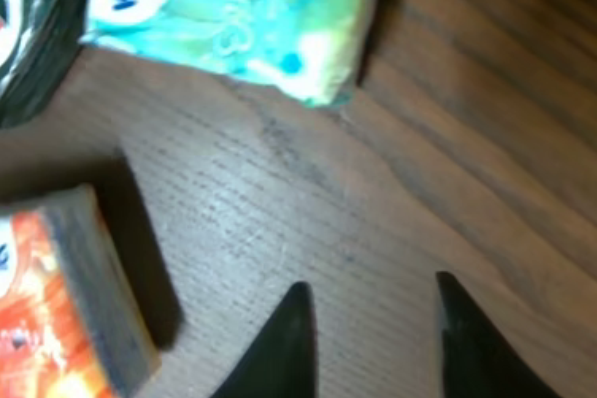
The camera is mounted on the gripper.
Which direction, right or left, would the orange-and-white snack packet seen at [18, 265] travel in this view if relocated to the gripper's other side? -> right
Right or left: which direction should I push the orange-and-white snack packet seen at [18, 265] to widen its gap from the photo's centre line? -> left
